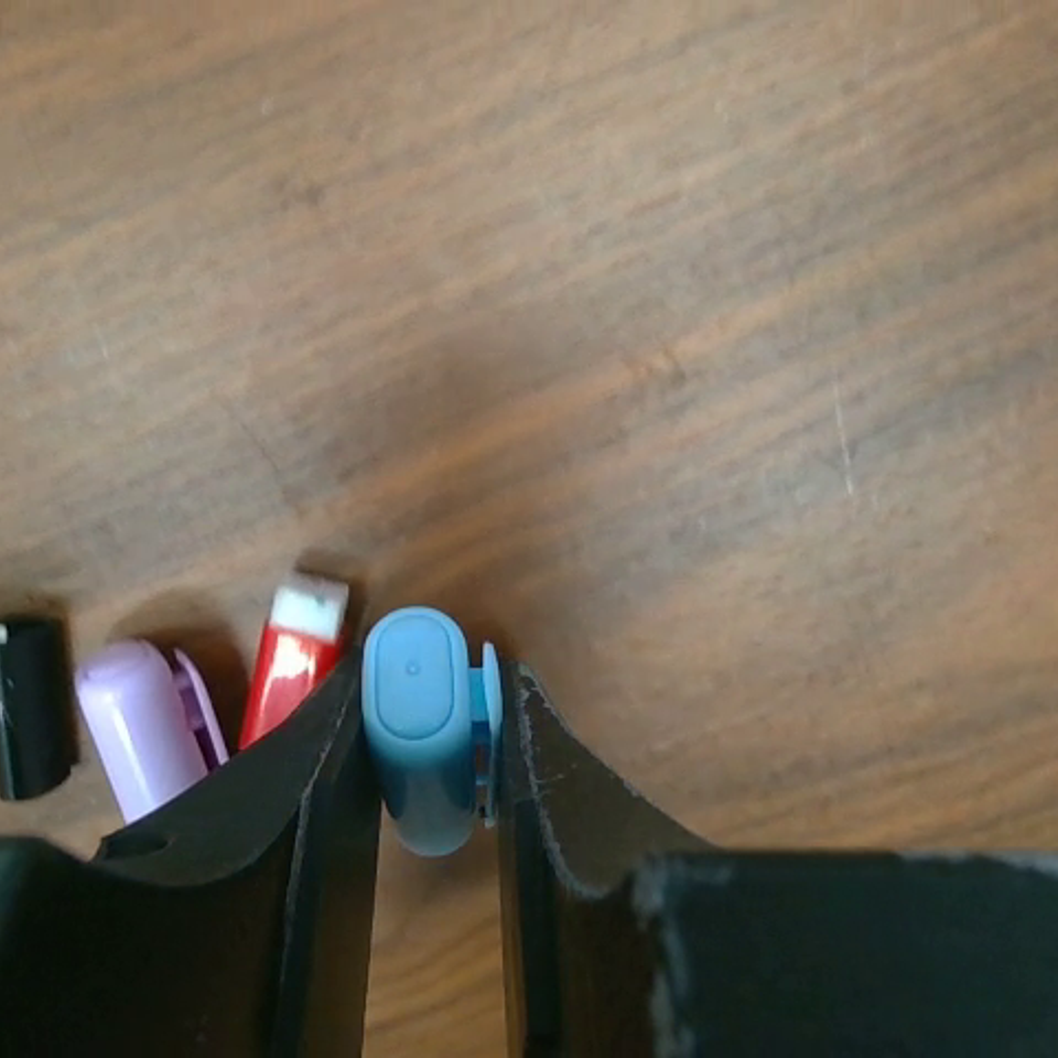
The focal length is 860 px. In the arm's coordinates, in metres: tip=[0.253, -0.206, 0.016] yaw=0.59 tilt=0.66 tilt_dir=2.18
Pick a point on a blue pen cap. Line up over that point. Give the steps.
Blue pen cap: pixel (428, 726)
Where the gripper would land: (442, 677)
Error right in the image ≈ -0.001 m
Error up in the image ≈ 0.006 m (measured parallel to the ground, though from here the point appears below the landing spot)
Image right, in the arm's axes = (cos(yaw), sin(yaw)) = (cos(0.59), sin(0.59)) = (0.831, 0.556)
Image up, in the arm's axes = (-sin(yaw), cos(yaw)) = (-0.556, 0.831)
Move = error right × image right + error up × image up = -0.001 × (0.831, 0.556) + 0.006 × (-0.556, 0.831) = (-0.004, 0.004) m
Goal = tip + move = (0.253, -0.206) + (-0.004, 0.004) = (0.249, -0.202) m
Length of the move = √((-0.004)² + 0.004²) = 0.006 m
Lined up to begin with (within 0.02 m)? 0.006 < 0.02, so yes
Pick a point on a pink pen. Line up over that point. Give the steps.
Pink pen: pixel (146, 704)
Where the gripper would land: (442, 677)
Error right in the image ≈ -0.046 m
Error up in the image ≈ 0.002 m
Image right, in the arm's axes = (cos(yaw), sin(yaw)) = (cos(0.59), sin(0.59)) = (0.831, 0.556)
Image up, in the arm's axes = (-sin(yaw), cos(yaw)) = (-0.556, 0.831)
Move = error right × image right + error up × image up = -0.046 × (0.831, 0.556) + 0.002 × (-0.556, 0.831) = (-0.039, -0.024) m
Goal = tip + move = (0.253, -0.206) + (-0.039, -0.024) = (0.214, -0.230) m
Length of the move = √((-0.039)² + (-0.024)²) = 0.046 m
Lined up to begin with (within 0.02 m)? 0.046 ≥ 0.02, so no
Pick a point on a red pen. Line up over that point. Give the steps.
Red pen: pixel (303, 640)
Where the gripper would land: (442, 677)
Error right in the image ≈ -0.022 m
Error up in the image ≈ 0.010 m
Image right, in the arm's axes = (cos(yaw), sin(yaw)) = (cos(0.59), sin(0.59)) = (0.831, 0.556)
Image up, in the arm's axes = (-sin(yaw), cos(yaw)) = (-0.556, 0.831)
Move = error right × image right + error up × image up = -0.022 × (0.831, 0.556) + 0.010 × (-0.556, 0.831) = (-0.024, -0.004) m
Goal = tip + move = (0.253, -0.206) + (-0.024, -0.004) = (0.229, -0.210) m
Length of the move = √((-0.024)² + (-0.004)²) = 0.024 m
Lined up to begin with (within 0.02 m)? 0.024 ≥ 0.02, so no
